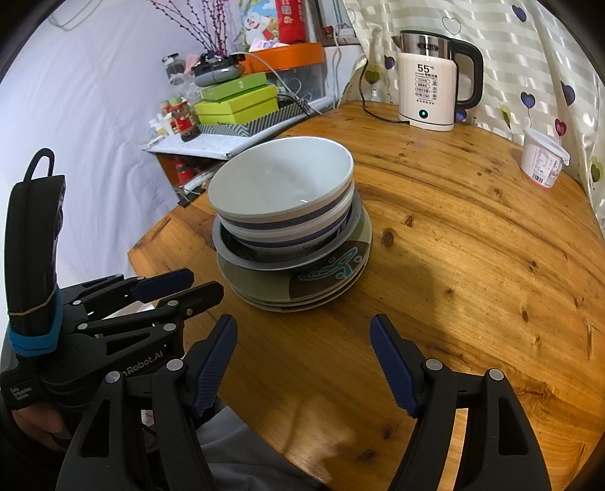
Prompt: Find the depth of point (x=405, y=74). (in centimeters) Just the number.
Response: 35.4

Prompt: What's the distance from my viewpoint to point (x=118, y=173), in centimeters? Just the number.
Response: 77.7

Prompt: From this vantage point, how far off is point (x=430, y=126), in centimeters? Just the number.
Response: 40.2

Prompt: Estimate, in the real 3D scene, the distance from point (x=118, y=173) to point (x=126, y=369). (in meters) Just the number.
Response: 1.130

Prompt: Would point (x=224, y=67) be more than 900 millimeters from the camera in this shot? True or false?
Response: False

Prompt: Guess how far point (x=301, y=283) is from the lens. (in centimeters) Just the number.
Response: 18.3

